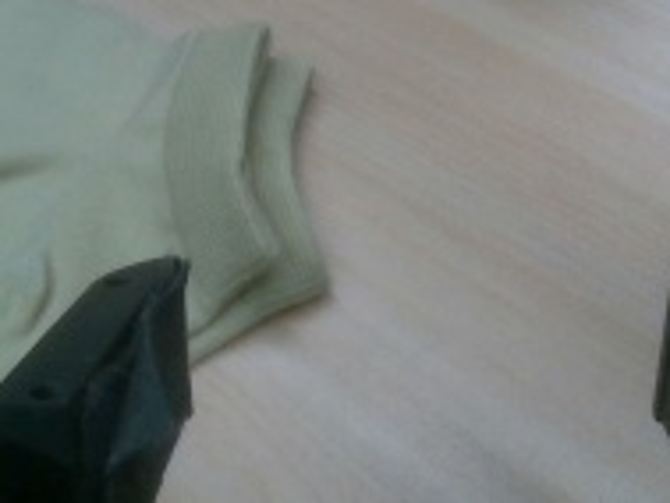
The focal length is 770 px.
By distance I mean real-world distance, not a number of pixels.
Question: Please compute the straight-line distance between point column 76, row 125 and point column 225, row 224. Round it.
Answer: Around 0.06m

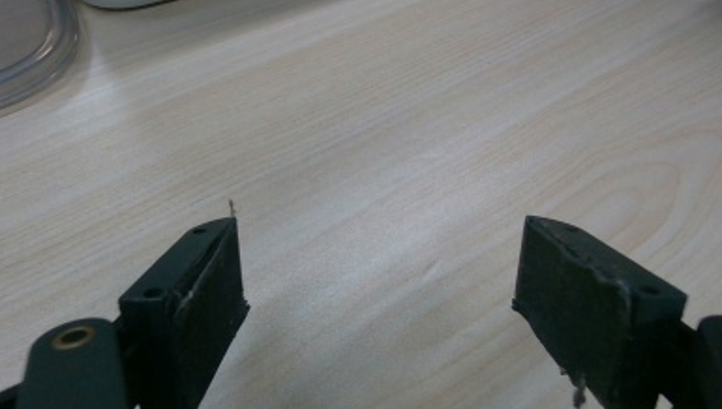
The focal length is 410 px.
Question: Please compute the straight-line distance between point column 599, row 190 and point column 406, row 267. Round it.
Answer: Around 0.08m

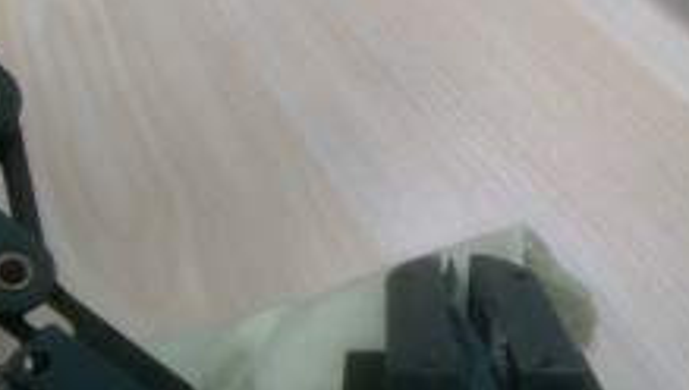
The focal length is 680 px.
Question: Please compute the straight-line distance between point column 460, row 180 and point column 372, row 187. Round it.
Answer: Around 0.02m

